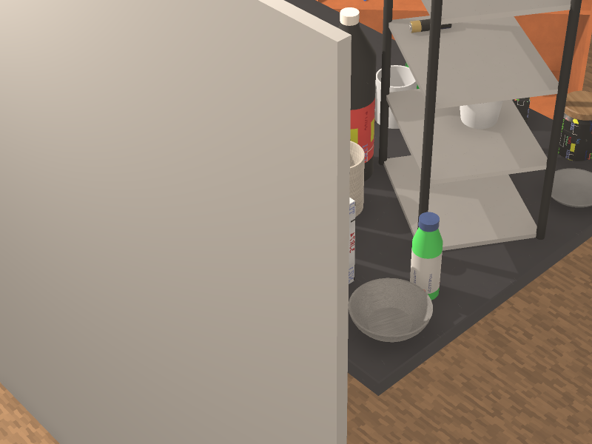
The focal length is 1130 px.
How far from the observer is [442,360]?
2.801m

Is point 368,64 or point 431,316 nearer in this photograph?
point 431,316

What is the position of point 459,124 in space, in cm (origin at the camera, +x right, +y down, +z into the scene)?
(26.5, -15.7, 182.3)

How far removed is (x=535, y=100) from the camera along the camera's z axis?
10.140ft

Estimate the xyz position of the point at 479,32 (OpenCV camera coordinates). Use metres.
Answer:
(0.288, -0.299, 1.776)

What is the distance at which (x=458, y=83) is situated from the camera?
65.48 inches

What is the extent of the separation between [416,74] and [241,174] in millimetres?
391

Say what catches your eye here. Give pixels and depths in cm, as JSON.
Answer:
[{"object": "bowl", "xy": [573, 187], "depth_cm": 192.0}]

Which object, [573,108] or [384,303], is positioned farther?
[573,108]

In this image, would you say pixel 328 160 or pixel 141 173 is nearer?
pixel 328 160

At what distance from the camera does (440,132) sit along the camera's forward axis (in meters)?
1.808

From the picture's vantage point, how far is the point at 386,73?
1.866 metres

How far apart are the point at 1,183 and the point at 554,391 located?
4.595ft

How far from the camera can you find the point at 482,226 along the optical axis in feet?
6.034

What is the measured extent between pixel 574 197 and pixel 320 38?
2.819ft

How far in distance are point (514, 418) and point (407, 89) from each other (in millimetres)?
993

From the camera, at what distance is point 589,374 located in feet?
9.032

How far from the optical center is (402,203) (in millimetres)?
1890
